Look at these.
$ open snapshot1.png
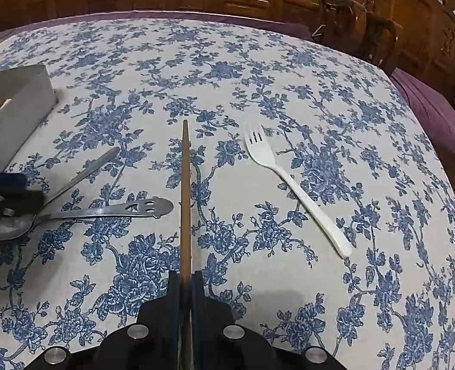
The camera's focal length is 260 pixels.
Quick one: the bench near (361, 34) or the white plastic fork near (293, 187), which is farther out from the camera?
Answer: the bench
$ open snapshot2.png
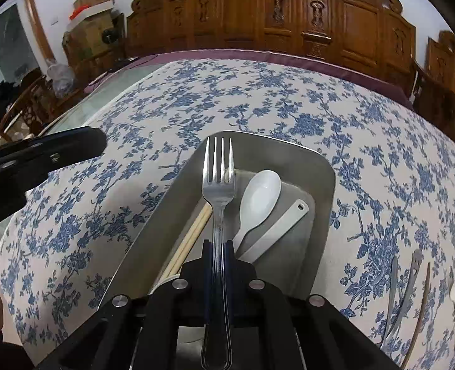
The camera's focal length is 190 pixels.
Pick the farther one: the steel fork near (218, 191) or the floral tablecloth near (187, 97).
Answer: the floral tablecloth
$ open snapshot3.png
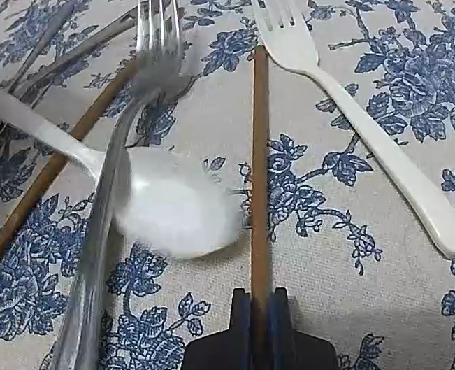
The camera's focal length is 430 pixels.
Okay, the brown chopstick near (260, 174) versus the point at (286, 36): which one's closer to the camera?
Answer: the brown chopstick near (260, 174)
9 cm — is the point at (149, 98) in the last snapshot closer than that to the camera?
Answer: no
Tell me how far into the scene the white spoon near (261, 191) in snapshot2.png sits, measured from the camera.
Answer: around 18.3 cm
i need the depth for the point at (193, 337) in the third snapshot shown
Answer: around 12.7 cm
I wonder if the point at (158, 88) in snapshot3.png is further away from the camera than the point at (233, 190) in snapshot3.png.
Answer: yes
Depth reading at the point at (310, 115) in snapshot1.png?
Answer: around 31.4 cm
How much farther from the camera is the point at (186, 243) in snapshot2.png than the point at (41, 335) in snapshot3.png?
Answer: 3.7 cm
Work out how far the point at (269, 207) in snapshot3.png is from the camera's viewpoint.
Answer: around 15.1 cm
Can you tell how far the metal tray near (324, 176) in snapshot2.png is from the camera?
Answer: around 15.6 cm
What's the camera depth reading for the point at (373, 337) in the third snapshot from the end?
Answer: around 15.2 cm
